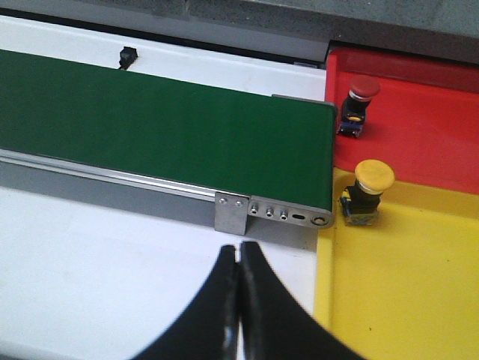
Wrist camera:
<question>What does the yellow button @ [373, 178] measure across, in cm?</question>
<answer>4</answer>
